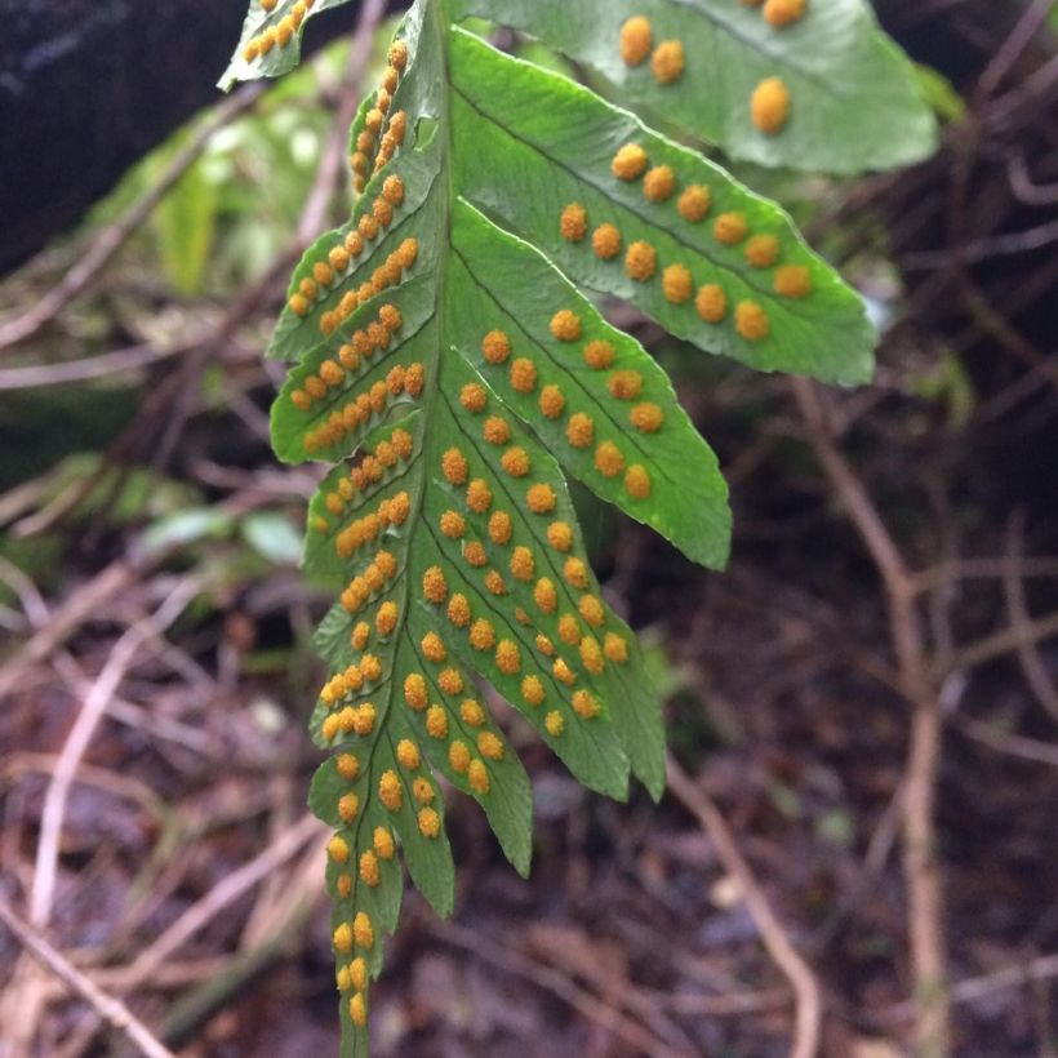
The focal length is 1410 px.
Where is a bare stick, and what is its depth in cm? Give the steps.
Location: (84, 737)
Opposite edges: (30, 920), (182, 582)
Apparent span = √((182 - 30)² + (920 - 582)²) = 371 px
Real span ≈ 16.0 cm
Depth = focal length · real span / apparent span = 1410 · 16.0 / 371 = 60.8 cm
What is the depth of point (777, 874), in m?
0.614
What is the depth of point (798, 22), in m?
0.282
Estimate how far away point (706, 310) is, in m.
0.308
